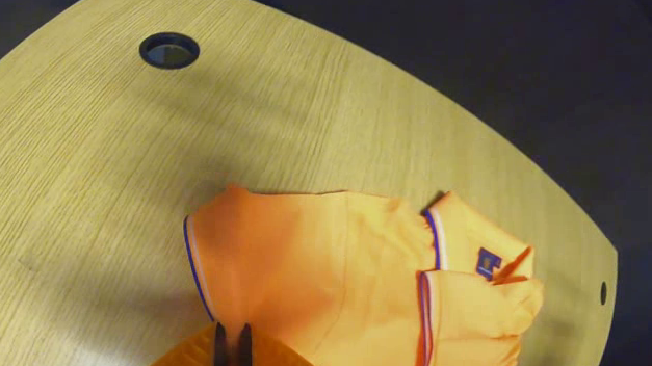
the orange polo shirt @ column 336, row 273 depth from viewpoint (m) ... 0.224
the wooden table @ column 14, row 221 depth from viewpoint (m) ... 0.141
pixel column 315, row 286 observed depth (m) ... 0.212
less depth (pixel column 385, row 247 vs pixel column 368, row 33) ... pixel column 385, row 247
